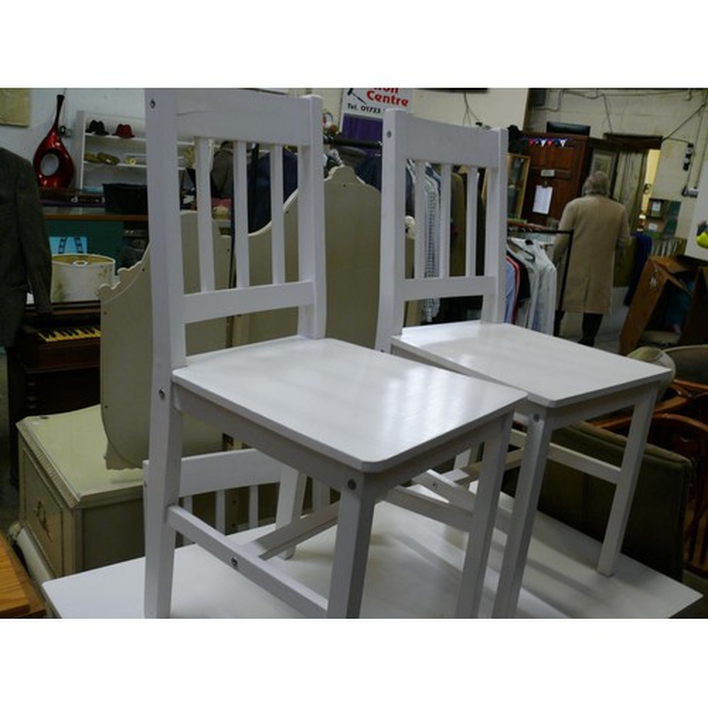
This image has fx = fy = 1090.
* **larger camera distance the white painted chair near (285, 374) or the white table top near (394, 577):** The white table top
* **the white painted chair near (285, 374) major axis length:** 0.90 m
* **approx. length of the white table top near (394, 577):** 1.24 m
